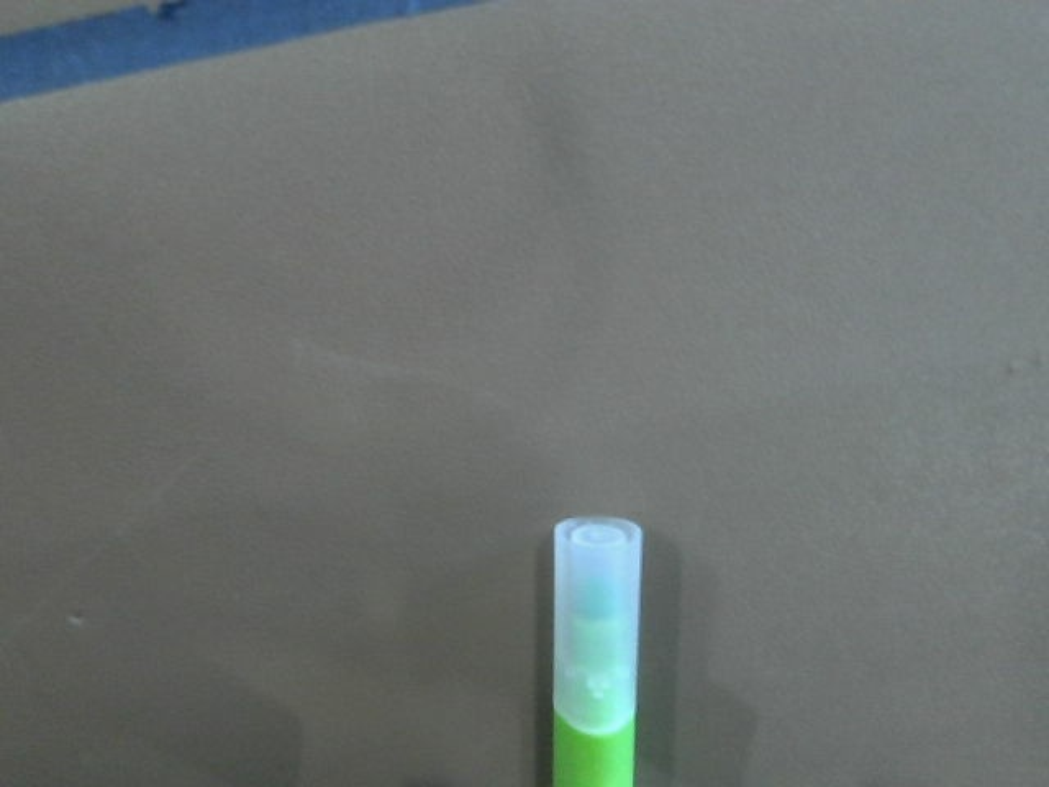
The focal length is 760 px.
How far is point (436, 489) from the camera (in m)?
0.144
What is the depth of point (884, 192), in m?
0.133
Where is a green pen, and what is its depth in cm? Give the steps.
Pixel: (595, 548)
Endpoints: (555, 651), (637, 652)
Apparent size = sqrt((637 - 555)^2 + (652 - 651)^2) = 82 px
True size ≈ 1.5 cm
Depth = focal length * true size / apparent size = 760 * 1.5 / 82 = 13.9 cm
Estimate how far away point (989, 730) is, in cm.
15.5
